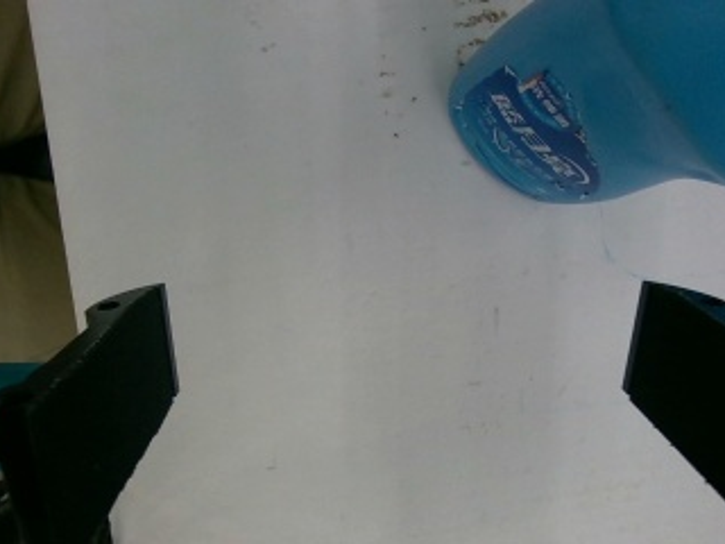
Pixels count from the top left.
How far from the camera would you say the bottle @ (635, 103) is?
A: 12.9 cm B: 6.3 cm
A
How far from the camera would you say the surface at (26, 273) is?
A: 70.0 cm B: 38.2 cm
B
Estimate how far the bottle @ (635, 103) lies from the surface at (683, 60) in the physical scene.
A: 2.9 cm B: 1.8 cm
B
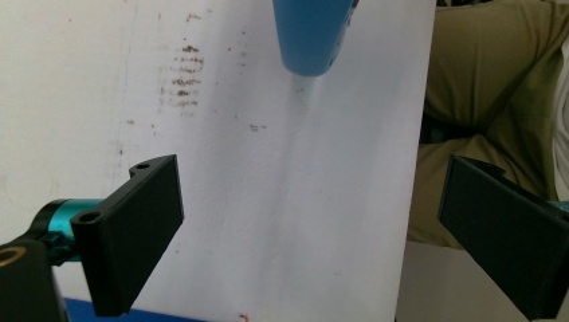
How far from the camera would you say the sheet @ (269, 201) is?
A: 9.2 cm B: 19.6 cm C: 13.4 cm D: 28.6 cm
D
How far from the camera would you say the surface at (281, 130) is?
A: 18.9 cm B: 28.7 cm C: 12.4 cm D: 8.2 cm
B
Estimate how far the sheet @ (269, 201) lies from the surface at (499, 112) in the physical scene.
A: 37.5 cm B: 20.0 cm C: 5.7 cm D: 10.7 cm
A
